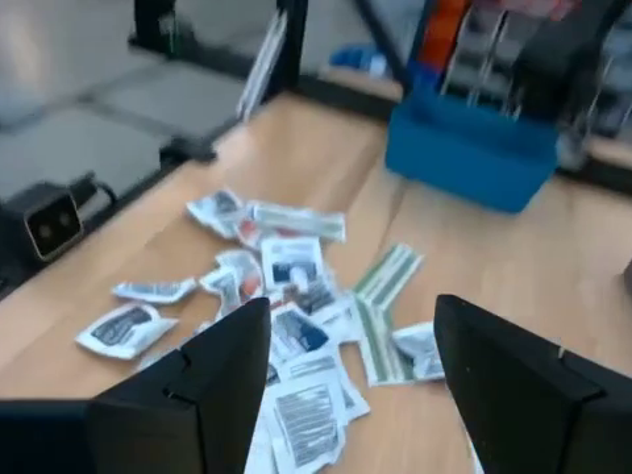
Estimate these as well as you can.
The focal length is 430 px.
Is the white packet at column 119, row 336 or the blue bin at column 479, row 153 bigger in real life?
The blue bin.
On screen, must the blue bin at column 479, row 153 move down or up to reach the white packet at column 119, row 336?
Down.
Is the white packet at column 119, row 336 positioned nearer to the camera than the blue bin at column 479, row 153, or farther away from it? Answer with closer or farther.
Closer.
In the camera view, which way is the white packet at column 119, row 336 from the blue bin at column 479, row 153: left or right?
Left.
